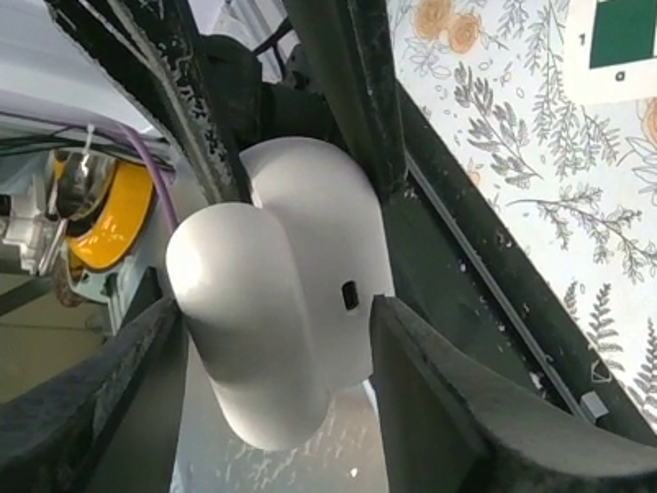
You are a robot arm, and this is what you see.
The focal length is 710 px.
d_depth(the surface at (123, 180), the surface at (467, 465)) ... 86.9 cm
the surface at (190, 254) camera range ... 12.9 cm
the surface at (220, 28)/the surface at (179, 99) farther from lens ... The surface at (220, 28)
the surface at (141, 275) z-depth ... 95.6 cm
the surface at (2, 151) camera distance ... 85.0 cm
the surface at (179, 99) / the surface at (190, 254) distance ... 2.8 cm
